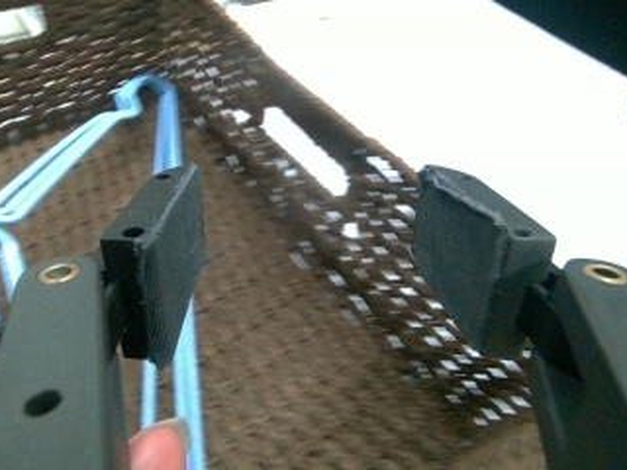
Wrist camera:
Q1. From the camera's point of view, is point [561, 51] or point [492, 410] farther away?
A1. point [561, 51]

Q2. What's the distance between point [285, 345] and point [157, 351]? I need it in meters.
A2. 0.179 m

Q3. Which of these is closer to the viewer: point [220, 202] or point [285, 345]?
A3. point [285, 345]

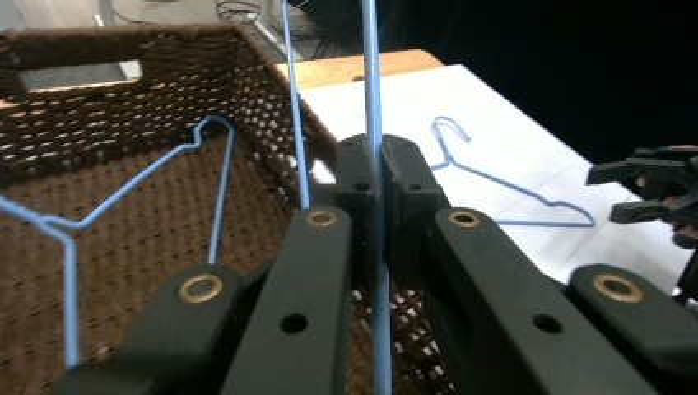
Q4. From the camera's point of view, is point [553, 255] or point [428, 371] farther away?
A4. point [553, 255]

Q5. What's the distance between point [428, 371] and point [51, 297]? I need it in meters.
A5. 0.270 m

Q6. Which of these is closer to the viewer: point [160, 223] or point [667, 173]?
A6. point [160, 223]

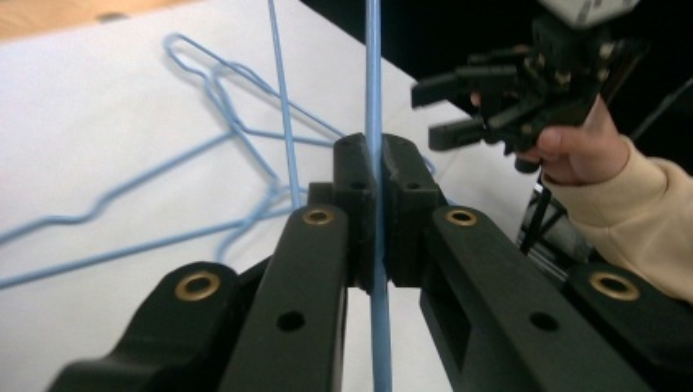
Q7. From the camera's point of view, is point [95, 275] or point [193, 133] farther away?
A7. point [193, 133]

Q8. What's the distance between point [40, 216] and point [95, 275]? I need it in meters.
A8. 0.061 m

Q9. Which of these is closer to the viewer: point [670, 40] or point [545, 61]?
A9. point [545, 61]

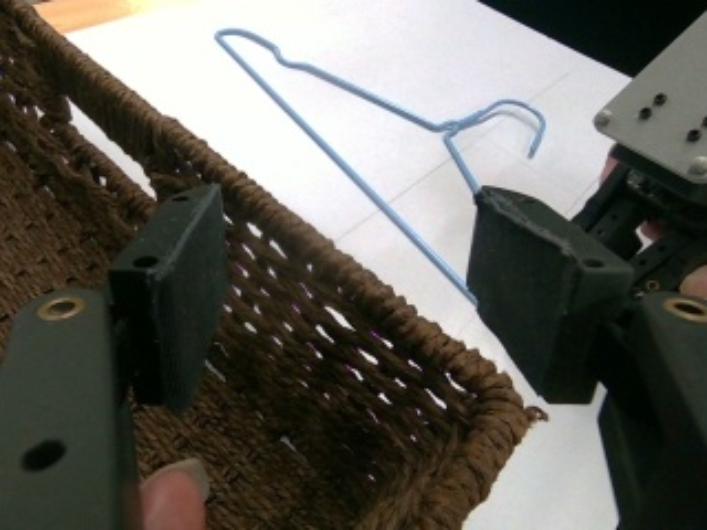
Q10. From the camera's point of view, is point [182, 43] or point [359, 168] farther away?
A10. point [182, 43]

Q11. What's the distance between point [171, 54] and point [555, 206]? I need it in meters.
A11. 0.332 m

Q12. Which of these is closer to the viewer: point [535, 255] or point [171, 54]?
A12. point [535, 255]

